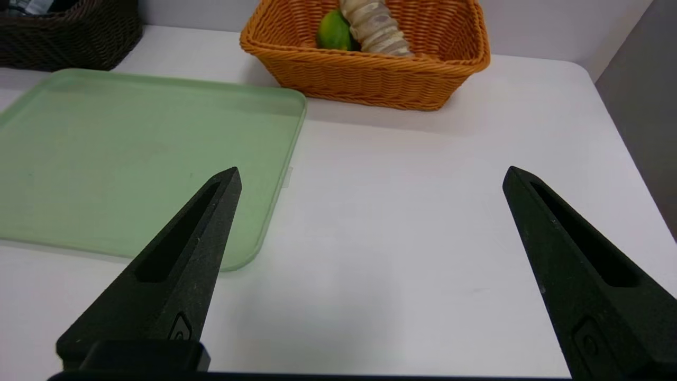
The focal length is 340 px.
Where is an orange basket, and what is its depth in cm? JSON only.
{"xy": [369, 73], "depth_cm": 40.6}
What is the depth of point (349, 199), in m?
0.37
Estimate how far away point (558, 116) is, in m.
0.46
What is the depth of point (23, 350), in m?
0.27
